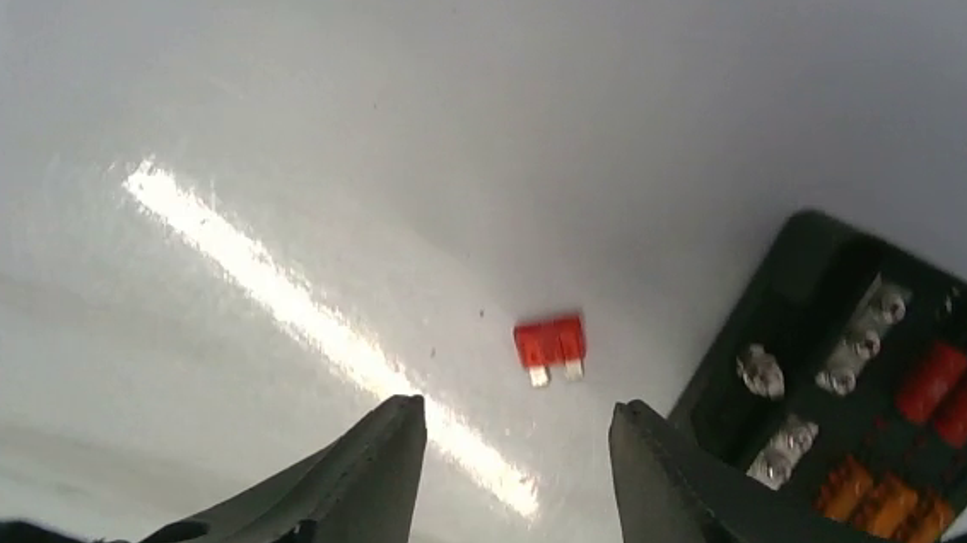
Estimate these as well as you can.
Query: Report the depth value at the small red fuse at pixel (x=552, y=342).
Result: 7.4 inches
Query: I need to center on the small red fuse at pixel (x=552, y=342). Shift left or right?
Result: right
